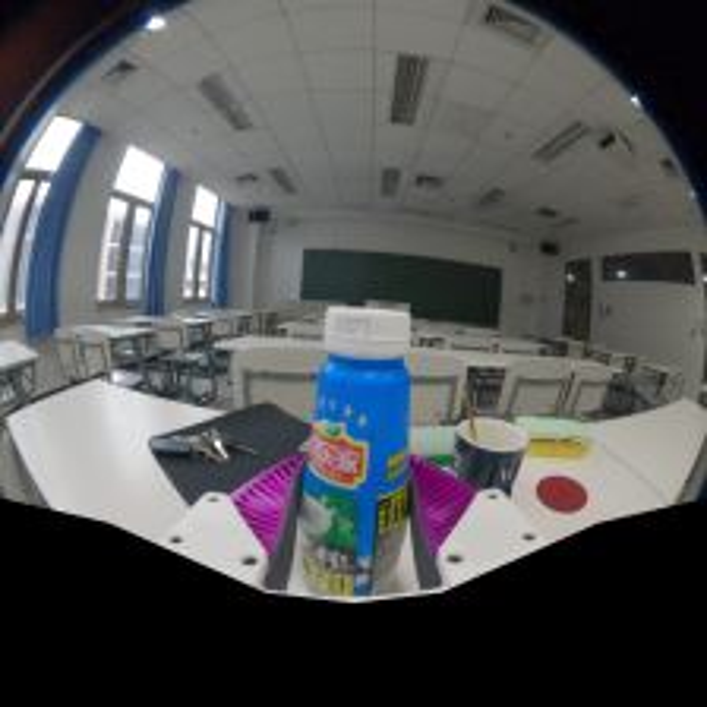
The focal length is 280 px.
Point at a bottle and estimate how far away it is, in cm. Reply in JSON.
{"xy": [355, 506], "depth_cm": 11.0}
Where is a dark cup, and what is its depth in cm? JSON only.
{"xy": [493, 459], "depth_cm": 20.6}
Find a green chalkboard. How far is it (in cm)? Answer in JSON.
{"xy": [446, 291], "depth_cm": 486.5}
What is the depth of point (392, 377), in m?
0.112
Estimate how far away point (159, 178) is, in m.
2.449
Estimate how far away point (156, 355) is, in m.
1.950
